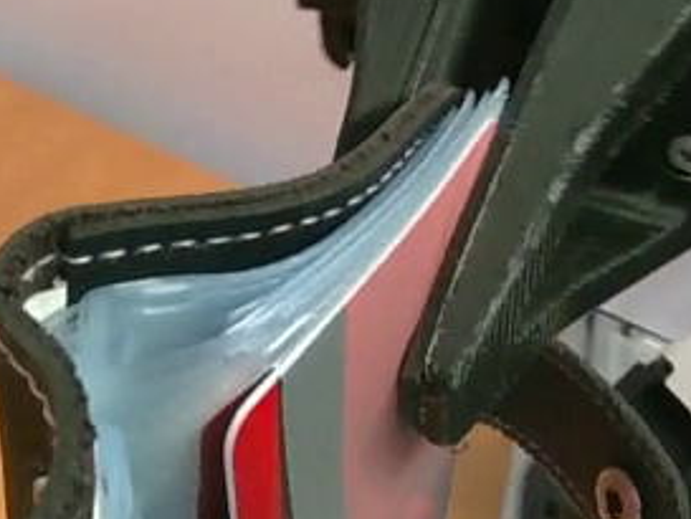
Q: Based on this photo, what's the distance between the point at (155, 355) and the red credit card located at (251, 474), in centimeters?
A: ~1.2cm
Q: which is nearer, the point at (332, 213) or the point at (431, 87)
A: The nearer one is the point at (332, 213).
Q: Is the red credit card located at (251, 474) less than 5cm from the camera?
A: no
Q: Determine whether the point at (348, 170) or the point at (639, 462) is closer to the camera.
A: The point at (348, 170) is closer.
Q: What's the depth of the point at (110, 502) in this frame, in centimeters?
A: Looks like 5.9cm.
